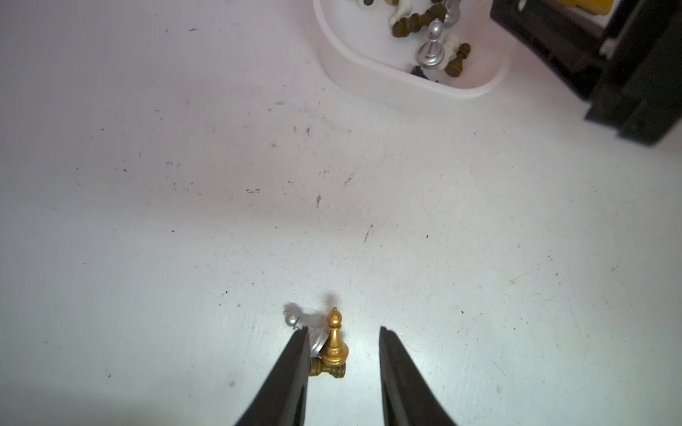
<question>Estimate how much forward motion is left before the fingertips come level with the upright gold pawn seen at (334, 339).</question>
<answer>approximately 3.0 inches</answer>
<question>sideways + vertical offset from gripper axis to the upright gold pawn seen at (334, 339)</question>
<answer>left 0.3 inches, then down 4.0 inches</answer>
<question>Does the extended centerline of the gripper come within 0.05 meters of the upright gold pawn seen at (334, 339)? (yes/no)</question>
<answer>no</answer>
